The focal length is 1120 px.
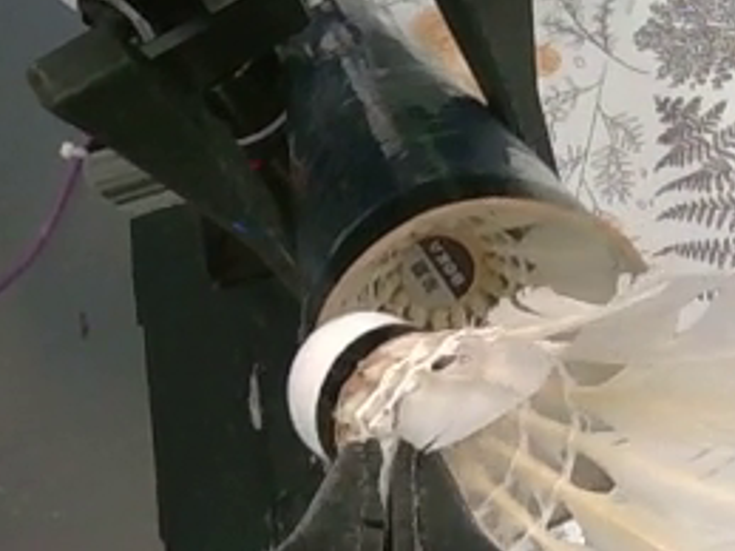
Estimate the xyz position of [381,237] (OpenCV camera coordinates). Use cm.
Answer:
(0.3, -0.6, 19.0)

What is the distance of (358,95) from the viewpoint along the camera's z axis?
0.27 metres

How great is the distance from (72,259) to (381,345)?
0.46 meters

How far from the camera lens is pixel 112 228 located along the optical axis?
23.81 inches

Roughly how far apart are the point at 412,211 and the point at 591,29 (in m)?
0.40

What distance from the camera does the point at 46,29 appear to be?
0.69m

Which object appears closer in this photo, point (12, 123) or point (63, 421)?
point (63, 421)

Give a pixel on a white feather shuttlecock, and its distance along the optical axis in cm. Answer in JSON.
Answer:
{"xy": [645, 450], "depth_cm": 16.5}

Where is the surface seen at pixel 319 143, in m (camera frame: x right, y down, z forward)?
(-0.011, -0.030, 0.255)

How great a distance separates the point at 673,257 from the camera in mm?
495

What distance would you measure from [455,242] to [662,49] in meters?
0.39

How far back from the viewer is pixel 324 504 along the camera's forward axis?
0.11m

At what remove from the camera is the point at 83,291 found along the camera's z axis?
0.59 meters

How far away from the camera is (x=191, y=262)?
0.58m

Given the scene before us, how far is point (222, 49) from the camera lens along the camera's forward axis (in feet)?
0.98

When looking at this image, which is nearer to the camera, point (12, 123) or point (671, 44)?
point (671, 44)

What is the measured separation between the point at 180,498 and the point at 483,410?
39.6 cm
